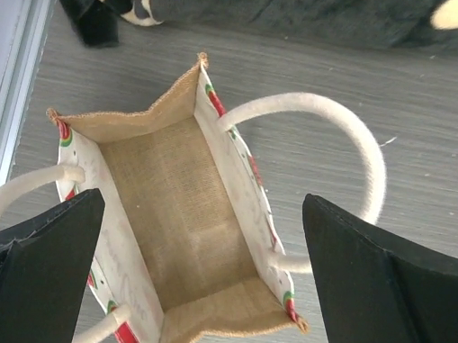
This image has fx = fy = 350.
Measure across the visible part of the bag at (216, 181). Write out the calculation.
True size ~ 19.5 cm
Endpoints: (186, 72), (259, 333)
Size in pixels = sqrt((259 - 186)**2 + (333 - 72)**2) = 271 px
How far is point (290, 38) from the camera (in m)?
0.426
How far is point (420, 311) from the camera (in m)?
0.069
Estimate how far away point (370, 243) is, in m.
0.091
